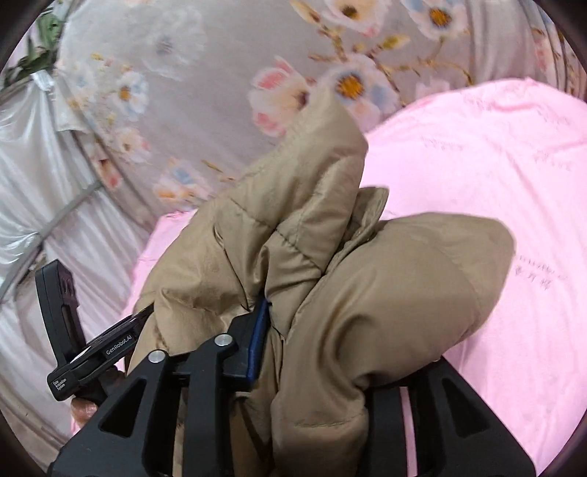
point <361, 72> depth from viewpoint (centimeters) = 39.4
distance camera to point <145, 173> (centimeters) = 68.9
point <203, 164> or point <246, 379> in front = point <246, 379>
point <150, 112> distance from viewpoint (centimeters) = 49.7
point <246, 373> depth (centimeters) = 6.2
